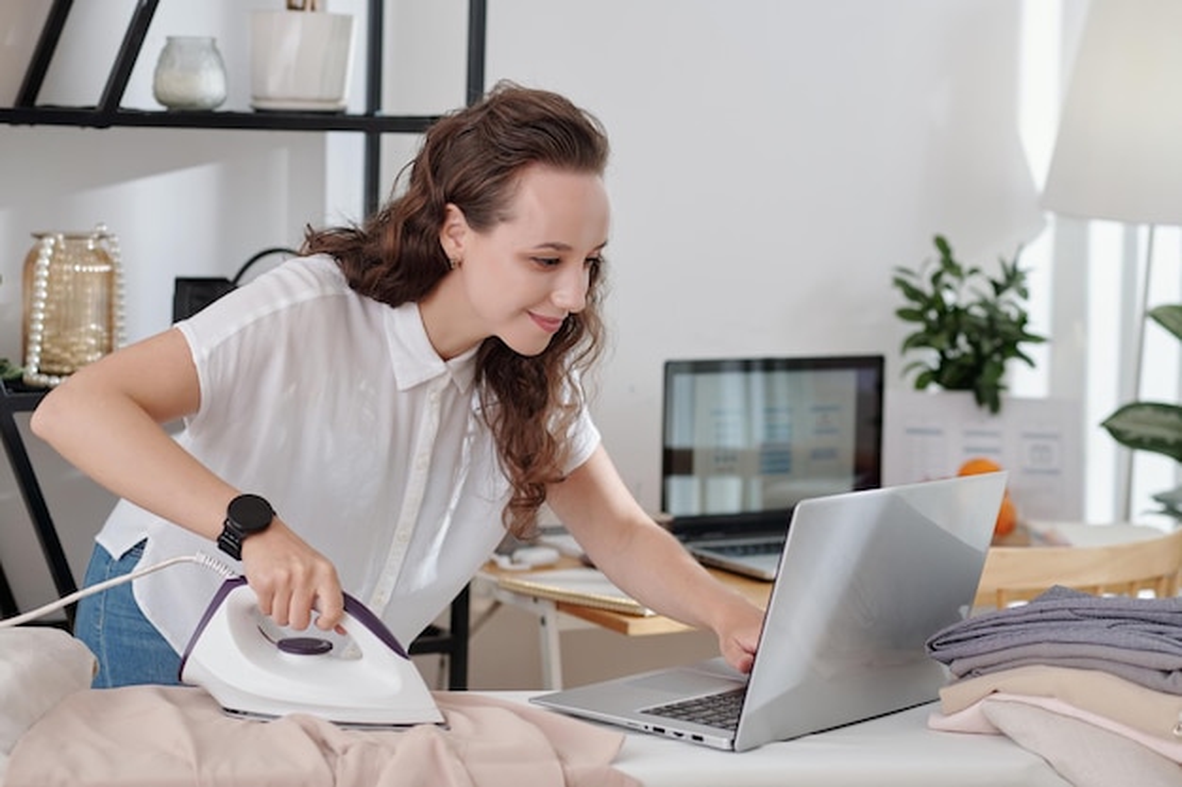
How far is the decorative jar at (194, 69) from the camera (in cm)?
271.7
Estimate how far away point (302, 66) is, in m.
2.766
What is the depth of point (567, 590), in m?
2.799
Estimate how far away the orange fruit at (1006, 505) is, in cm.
323.2
